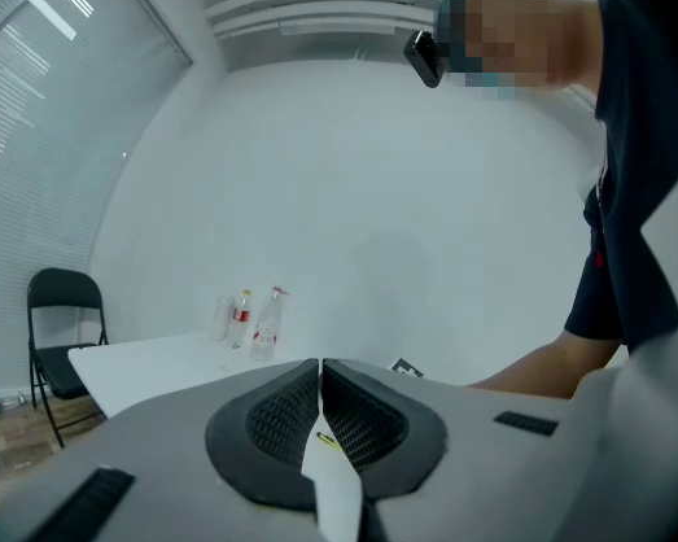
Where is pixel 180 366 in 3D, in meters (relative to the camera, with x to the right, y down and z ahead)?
(-0.453, 0.286, 0.433)

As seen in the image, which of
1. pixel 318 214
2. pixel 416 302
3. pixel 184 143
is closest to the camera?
pixel 416 302

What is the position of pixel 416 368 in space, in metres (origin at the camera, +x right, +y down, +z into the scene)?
(0.303, 0.375, 0.694)

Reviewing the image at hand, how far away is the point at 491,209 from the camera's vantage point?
78.0 cm

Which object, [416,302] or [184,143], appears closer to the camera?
[416,302]

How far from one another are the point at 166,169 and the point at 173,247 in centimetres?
62.5

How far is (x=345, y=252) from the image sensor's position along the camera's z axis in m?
0.781

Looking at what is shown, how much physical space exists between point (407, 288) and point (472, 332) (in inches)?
12.97

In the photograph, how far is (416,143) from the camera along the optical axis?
0.850 meters

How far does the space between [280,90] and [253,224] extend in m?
1.016

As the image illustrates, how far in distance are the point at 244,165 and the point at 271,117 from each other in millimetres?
376

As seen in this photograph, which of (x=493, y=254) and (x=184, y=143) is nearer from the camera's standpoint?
(x=493, y=254)

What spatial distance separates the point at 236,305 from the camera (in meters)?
0.735

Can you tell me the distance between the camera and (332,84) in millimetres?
955

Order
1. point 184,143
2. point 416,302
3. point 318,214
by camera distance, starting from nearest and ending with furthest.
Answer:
point 416,302 < point 318,214 < point 184,143

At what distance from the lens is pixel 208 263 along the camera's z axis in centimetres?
80.3

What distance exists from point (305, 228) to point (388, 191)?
39.8 centimetres

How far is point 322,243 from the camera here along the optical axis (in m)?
0.792

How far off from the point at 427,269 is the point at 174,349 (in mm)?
965

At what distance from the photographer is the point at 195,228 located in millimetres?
837

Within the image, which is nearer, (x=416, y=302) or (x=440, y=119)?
(x=416, y=302)

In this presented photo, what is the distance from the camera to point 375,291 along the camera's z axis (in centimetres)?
75.1

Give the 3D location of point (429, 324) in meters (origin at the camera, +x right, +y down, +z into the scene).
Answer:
(0.351, 0.208, 0.719)
